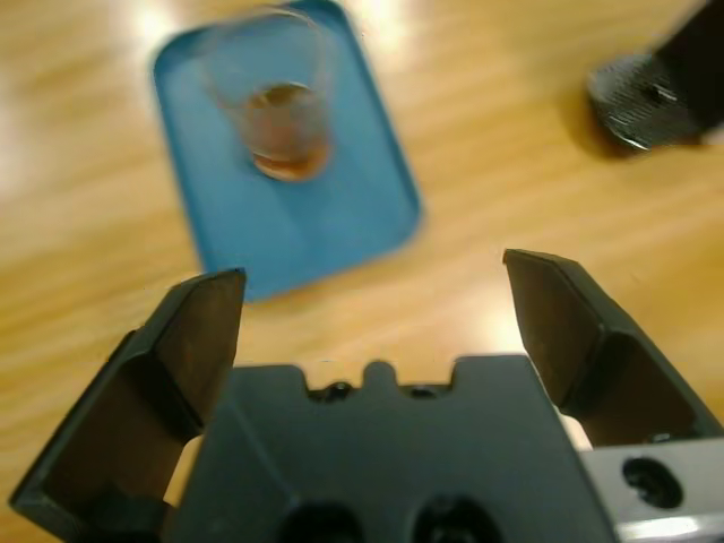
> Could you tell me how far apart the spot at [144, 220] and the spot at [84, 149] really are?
The segment joining the spot at [144, 220] and the spot at [84, 149] has a length of 3.2 inches.
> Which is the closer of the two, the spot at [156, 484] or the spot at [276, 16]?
Of the spot at [156, 484] and the spot at [276, 16], nearest the camera position is the spot at [156, 484].
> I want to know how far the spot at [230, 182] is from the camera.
The spot at [230, 182] lies at roughly 10.5 inches from the camera.
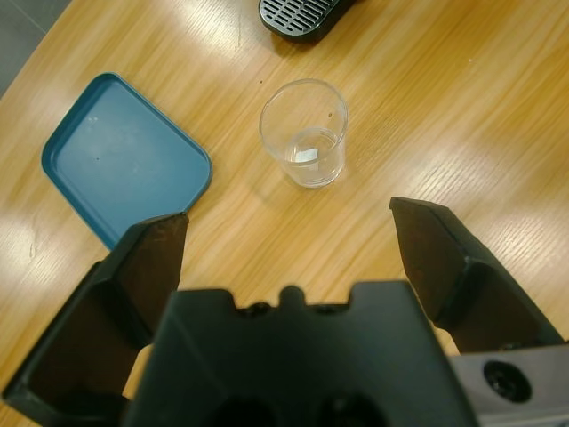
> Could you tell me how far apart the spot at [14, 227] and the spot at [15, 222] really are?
The segment joining the spot at [14, 227] and the spot at [15, 222] has a length of 0.3 inches.
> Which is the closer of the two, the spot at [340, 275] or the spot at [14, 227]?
Of the spot at [340, 275] and the spot at [14, 227], nearest the camera position is the spot at [340, 275].
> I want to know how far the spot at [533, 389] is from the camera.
The spot at [533, 389] lies at roughly 1.7 inches from the camera.
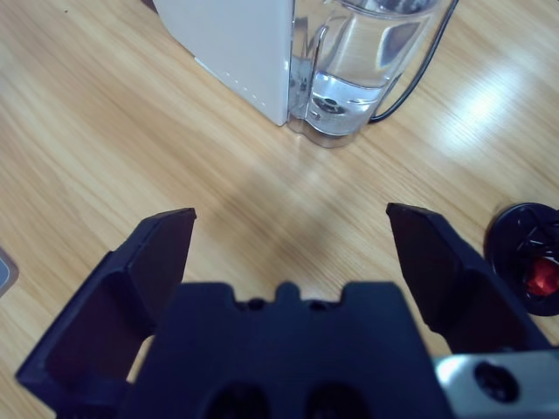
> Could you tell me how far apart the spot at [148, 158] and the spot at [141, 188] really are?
The segment joining the spot at [148, 158] and the spot at [141, 188] has a length of 1.3 inches.
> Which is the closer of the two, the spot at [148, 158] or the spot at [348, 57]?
Of the spot at [148, 158] and the spot at [348, 57], nearest the camera position is the spot at [348, 57].
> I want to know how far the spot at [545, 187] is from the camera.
The spot at [545, 187] lies at roughly 10.6 inches from the camera.
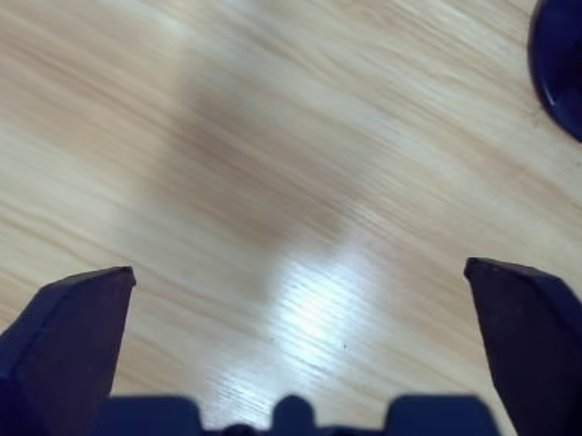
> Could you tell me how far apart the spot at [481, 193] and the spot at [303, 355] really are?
The segment joining the spot at [481, 193] and the spot at [303, 355] has a length of 5.5 inches.
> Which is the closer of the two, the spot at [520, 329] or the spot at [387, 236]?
Of the spot at [520, 329] and the spot at [387, 236], nearest the camera position is the spot at [520, 329].
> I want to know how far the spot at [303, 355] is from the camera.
The spot at [303, 355] lies at roughly 10.2 inches from the camera.
